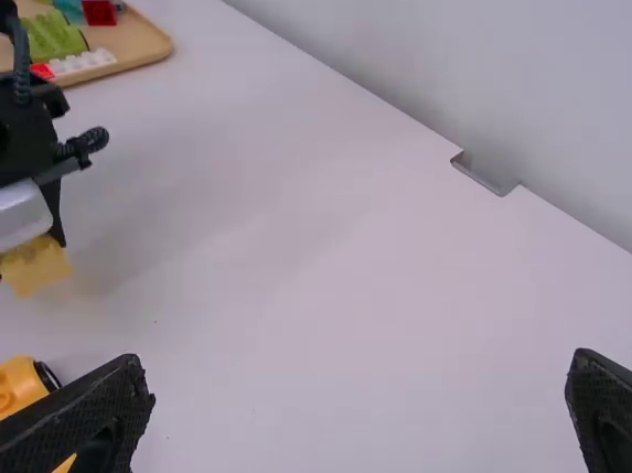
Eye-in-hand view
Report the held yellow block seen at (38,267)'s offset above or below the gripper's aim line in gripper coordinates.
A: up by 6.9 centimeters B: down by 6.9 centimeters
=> B
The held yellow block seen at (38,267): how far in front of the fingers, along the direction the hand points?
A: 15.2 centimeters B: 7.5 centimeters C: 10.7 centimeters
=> A
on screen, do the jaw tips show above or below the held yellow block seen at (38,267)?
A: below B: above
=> A
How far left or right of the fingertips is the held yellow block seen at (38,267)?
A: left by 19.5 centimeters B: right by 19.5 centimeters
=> A
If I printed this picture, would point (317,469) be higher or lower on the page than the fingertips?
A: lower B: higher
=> A
